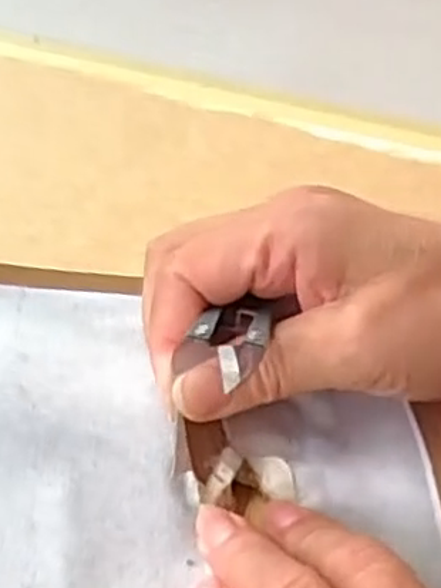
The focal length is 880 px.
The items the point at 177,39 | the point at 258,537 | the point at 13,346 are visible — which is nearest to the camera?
the point at 258,537

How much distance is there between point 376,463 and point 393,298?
57mm

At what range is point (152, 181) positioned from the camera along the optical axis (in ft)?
1.177

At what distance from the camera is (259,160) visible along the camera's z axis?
37.2 cm

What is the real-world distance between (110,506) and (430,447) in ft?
0.330

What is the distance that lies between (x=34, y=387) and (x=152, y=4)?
0.759ft

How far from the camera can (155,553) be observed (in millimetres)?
266

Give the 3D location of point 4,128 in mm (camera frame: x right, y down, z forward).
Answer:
(-92, -70, 367)

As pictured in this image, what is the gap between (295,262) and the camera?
0.261m

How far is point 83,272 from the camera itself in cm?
32.3

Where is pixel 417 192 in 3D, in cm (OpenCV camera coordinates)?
(8.0, -4.2, 36.9)

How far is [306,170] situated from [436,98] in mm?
81

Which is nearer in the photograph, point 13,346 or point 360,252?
point 360,252

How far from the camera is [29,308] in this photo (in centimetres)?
31.1

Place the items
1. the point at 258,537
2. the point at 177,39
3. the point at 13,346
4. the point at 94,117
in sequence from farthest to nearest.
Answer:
the point at 177,39, the point at 94,117, the point at 13,346, the point at 258,537

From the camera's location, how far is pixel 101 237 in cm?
34.0

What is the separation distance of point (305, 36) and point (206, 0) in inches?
2.08

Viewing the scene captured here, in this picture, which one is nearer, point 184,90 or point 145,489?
point 145,489

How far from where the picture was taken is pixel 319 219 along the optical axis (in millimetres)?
259

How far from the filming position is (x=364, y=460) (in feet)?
0.924

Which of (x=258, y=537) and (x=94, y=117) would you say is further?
(x=94, y=117)

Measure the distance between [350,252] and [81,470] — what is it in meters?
0.106

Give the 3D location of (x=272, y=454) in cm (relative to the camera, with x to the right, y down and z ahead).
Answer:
(1.6, 5.2, 28.6)
